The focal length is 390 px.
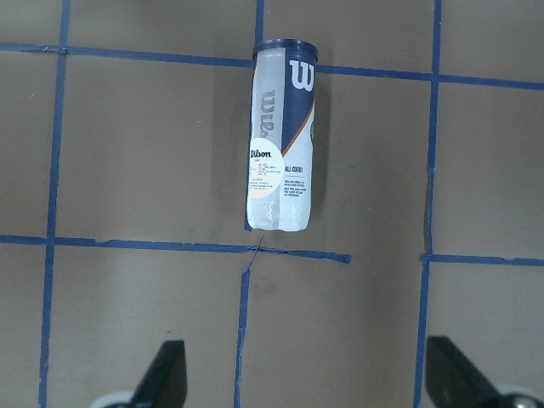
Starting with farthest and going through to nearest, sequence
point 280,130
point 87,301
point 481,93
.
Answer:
point 481,93 > point 87,301 > point 280,130

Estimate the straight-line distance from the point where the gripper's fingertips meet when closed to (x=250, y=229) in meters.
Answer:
0.349

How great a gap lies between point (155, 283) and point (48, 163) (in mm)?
199

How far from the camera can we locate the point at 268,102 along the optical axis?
43.9 cm

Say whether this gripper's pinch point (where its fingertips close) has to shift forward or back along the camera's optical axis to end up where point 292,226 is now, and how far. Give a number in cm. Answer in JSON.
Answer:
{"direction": "forward", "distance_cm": 28.4}

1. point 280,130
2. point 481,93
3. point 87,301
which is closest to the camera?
point 280,130

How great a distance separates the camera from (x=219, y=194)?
0.503 metres

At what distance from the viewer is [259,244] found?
0.508 metres

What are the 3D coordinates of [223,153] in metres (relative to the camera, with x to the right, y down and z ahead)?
(-0.063, -0.066, 0.503)

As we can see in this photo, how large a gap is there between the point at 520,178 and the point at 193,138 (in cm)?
43.7

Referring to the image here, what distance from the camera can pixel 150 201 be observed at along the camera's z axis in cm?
49.7

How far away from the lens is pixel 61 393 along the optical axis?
0.491 meters

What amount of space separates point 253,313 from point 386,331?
0.176 m

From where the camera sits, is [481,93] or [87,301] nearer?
[87,301]

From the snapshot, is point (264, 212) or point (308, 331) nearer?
point (264, 212)

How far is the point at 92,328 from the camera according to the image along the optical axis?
0.493 meters

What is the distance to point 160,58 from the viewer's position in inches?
19.52

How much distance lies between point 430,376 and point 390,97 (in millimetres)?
437

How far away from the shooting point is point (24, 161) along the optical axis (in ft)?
1.593

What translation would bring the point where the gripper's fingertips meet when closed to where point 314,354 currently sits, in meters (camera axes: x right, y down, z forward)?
(0.042, 0.136, 0.352)

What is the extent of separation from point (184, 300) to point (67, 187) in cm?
20.3

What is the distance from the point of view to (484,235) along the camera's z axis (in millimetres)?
526

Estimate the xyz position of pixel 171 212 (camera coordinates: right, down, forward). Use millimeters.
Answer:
(-129, 9, 499)

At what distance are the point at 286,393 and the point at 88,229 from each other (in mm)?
327

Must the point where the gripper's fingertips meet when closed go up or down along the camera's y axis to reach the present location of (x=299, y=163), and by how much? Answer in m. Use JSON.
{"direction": "up", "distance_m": 0.105}

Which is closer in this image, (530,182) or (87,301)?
(87,301)

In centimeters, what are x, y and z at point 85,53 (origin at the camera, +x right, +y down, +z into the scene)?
(-23.3, -18.8, 48.9)
